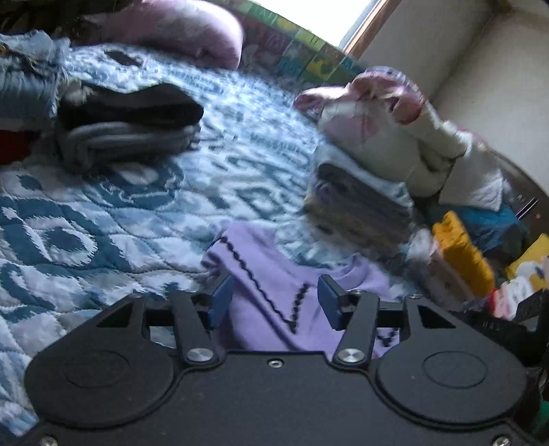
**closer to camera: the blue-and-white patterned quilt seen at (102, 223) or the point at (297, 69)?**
the blue-and-white patterned quilt seen at (102, 223)

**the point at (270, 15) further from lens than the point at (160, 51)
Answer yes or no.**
yes

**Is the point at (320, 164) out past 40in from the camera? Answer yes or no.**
no

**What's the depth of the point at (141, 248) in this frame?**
approx. 9.4in

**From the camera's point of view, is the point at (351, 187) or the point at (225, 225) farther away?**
the point at (351, 187)

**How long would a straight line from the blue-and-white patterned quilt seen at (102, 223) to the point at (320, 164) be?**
approx. 14.1in

